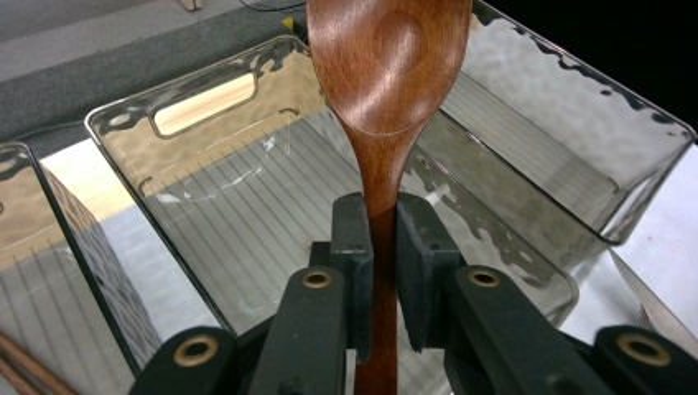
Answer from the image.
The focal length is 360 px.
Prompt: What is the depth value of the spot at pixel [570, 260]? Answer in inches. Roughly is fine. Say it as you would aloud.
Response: Nine inches.

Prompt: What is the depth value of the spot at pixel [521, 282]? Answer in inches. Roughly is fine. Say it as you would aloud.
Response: Nine inches.

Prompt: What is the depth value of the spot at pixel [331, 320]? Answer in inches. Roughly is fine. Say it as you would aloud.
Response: Two inches.

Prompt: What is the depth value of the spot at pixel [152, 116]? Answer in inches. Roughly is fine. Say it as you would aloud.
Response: Nine inches.

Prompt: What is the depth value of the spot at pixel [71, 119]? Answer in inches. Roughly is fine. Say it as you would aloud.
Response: Forty-three inches.

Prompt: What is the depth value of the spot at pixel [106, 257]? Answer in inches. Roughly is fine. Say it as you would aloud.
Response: Eight inches.

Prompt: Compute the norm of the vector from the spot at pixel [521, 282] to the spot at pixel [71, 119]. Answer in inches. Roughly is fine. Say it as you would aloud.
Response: Fifty-two inches.

